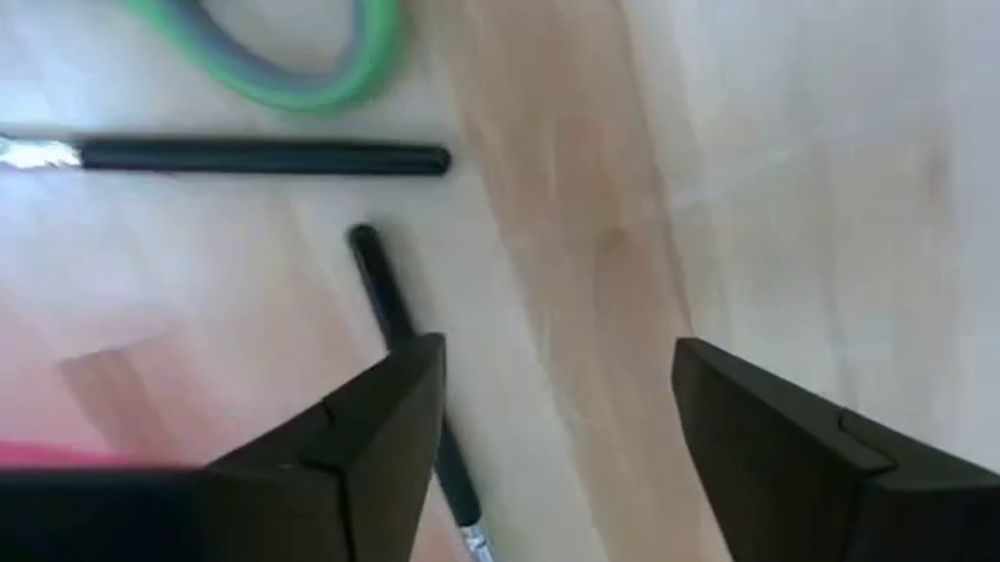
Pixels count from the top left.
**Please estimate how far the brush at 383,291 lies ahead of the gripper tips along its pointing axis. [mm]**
29 millimeters along the approach axis.

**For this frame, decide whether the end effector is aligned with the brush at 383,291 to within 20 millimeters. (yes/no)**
No.

